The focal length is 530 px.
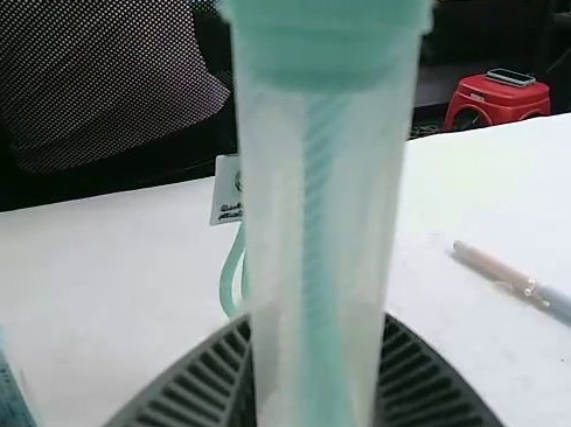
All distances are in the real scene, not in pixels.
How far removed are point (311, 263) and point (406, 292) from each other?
24.6 cm

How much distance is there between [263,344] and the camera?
109mm

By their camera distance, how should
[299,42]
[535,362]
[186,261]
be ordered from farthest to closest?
[186,261]
[535,362]
[299,42]

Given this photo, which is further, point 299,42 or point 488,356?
point 488,356

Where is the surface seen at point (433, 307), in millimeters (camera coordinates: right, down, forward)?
(89, 56, 311)

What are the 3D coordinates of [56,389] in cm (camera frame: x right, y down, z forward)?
(-12.4, 9.5, 29.4)

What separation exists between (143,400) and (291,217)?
0.042 m

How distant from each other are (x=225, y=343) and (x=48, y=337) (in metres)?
0.256

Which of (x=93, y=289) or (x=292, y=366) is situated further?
(x=93, y=289)

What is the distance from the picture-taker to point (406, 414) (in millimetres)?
92

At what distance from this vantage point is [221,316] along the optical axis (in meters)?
0.326

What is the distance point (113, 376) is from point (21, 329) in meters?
0.084

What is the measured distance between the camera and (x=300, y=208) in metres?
0.092

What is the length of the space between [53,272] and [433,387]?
0.348 m

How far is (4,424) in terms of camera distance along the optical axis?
0.256m

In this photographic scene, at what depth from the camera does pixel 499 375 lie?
0.867ft

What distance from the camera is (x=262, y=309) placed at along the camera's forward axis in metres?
0.105

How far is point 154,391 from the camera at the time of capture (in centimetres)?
9.8

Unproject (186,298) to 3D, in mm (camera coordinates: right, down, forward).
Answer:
(-64, 55, 344)

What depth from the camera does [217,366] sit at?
0.353 feet

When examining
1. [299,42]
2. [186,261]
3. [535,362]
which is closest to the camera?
[299,42]

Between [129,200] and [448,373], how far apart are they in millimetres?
403
